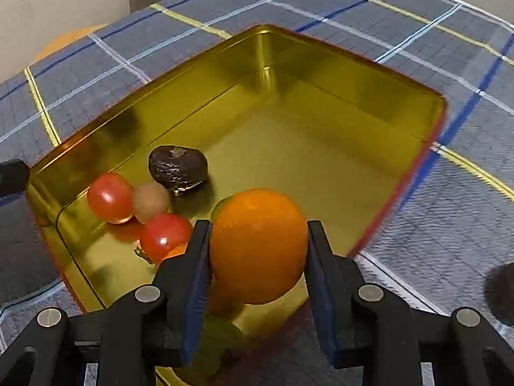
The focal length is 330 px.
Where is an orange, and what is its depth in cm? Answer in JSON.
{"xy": [257, 244], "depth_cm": 9.6}
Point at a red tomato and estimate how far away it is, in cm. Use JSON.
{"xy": [110, 193], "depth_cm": 19.0}
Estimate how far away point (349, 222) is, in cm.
19.5
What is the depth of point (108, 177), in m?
0.20
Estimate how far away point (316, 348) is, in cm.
14.4
